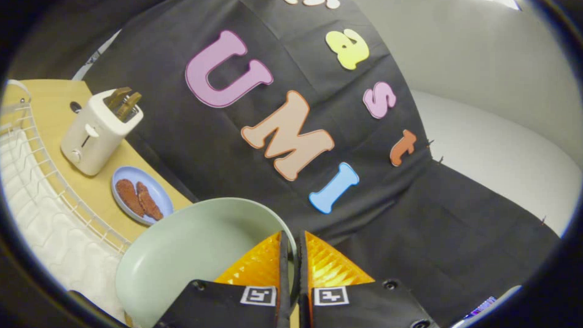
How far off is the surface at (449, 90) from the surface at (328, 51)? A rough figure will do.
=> 1.94 metres
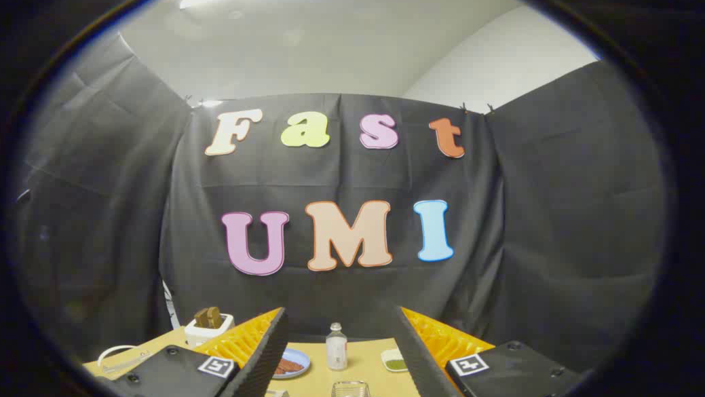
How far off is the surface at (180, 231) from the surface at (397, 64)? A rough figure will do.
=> 2.35 metres
